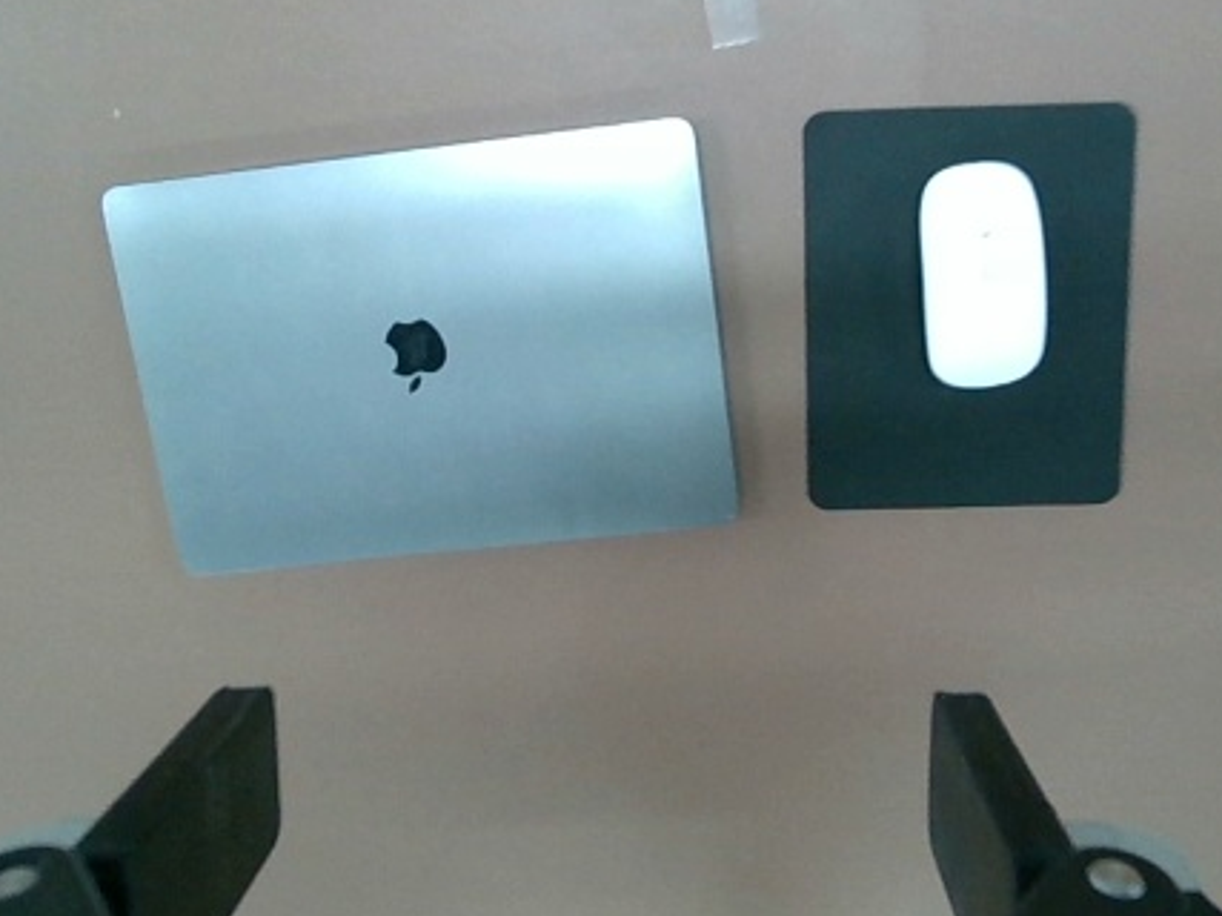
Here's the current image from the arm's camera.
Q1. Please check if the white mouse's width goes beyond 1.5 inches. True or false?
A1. True.

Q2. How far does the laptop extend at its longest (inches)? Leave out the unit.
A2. 11.9

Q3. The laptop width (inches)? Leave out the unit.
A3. 8.2

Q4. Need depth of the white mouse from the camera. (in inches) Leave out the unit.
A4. 21.7

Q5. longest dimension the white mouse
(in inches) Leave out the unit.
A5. 4.5

